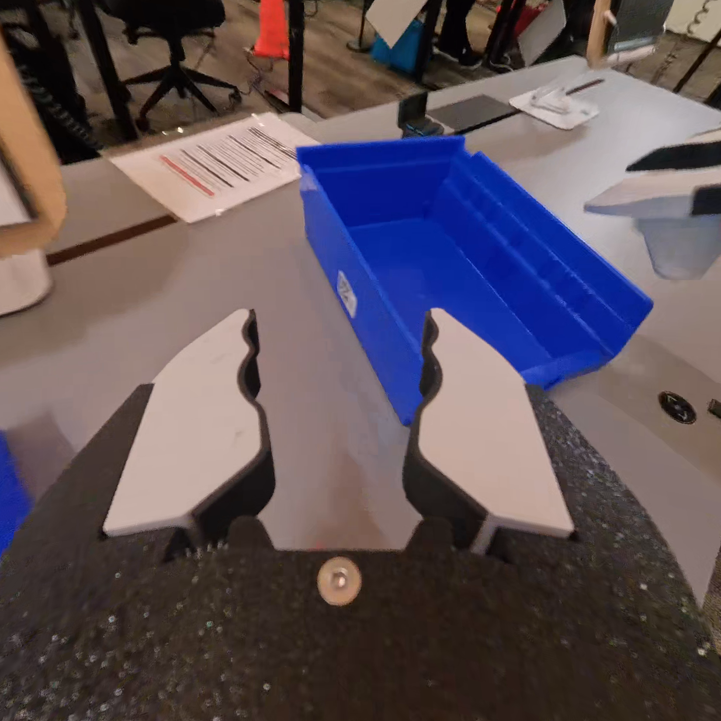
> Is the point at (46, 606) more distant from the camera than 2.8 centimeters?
yes
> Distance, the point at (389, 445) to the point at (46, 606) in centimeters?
approximately 26.1 centimeters
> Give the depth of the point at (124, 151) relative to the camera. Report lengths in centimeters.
approximately 45.5 centimeters
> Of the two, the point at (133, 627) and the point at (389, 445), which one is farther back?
the point at (389, 445)
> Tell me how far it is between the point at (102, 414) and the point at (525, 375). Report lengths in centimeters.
approximately 33.8 centimeters
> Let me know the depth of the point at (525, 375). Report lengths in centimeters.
approximately 29.1 centimeters
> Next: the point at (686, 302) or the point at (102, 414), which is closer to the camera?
the point at (102, 414)
